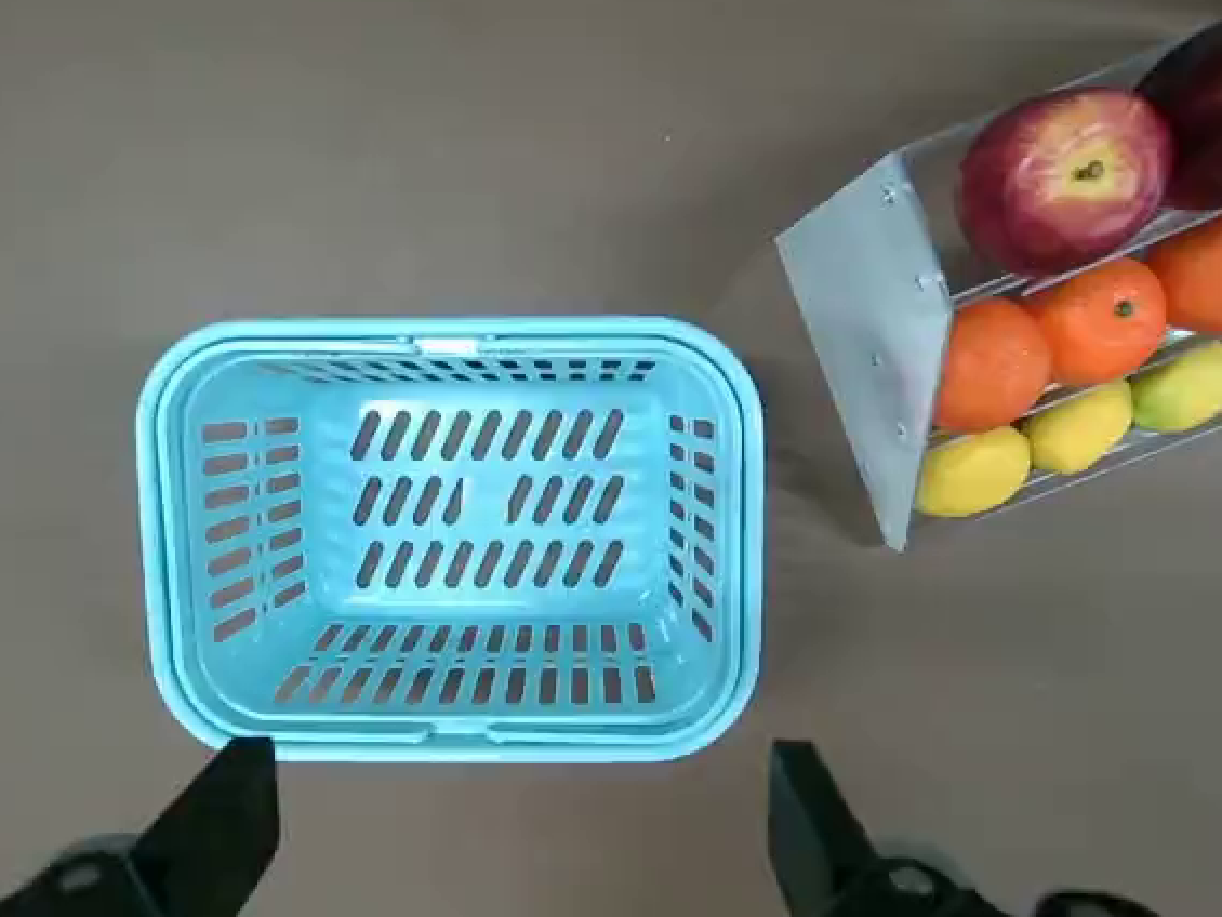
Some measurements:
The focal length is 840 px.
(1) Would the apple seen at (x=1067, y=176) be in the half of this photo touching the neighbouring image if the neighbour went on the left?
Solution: no
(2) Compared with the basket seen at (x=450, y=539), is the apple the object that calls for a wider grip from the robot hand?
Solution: no
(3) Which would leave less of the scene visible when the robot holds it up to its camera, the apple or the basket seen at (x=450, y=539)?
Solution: the basket
